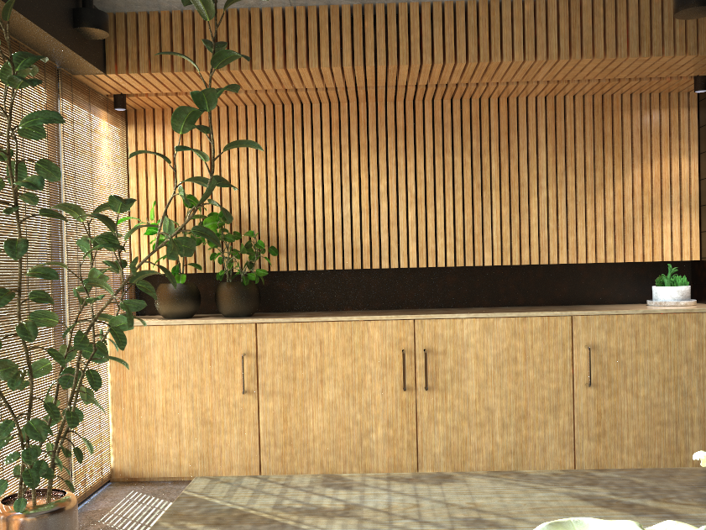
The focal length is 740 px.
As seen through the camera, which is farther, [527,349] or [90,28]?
[527,349]

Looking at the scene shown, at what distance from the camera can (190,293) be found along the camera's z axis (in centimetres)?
603

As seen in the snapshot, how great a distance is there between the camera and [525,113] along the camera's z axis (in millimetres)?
6355

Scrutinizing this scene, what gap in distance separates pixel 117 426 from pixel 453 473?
13.2 ft

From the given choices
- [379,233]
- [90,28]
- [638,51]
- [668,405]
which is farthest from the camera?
[379,233]

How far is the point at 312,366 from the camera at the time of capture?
19.0 feet

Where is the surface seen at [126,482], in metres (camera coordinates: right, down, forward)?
(-1.79, 1.72, 5.85)

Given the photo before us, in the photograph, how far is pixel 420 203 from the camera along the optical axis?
638 centimetres

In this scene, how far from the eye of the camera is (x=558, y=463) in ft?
18.8

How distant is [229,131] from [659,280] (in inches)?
151

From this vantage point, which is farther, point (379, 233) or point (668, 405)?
point (379, 233)

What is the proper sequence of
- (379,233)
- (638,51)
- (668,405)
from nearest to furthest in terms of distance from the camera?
(638,51) < (668,405) < (379,233)

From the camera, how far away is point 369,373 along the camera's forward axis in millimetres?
5789

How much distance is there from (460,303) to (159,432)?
2.75 metres

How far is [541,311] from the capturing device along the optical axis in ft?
19.1

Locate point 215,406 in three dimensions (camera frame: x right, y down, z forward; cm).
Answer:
(-108, 111, 583)

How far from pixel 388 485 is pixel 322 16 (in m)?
3.79

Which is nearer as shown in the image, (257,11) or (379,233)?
(257,11)

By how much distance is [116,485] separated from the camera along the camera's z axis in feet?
19.0

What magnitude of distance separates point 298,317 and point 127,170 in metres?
2.04

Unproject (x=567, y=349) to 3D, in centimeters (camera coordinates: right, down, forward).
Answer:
(167, 66, 574)

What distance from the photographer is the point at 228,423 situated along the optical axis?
229 inches

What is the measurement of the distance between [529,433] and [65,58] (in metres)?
4.28
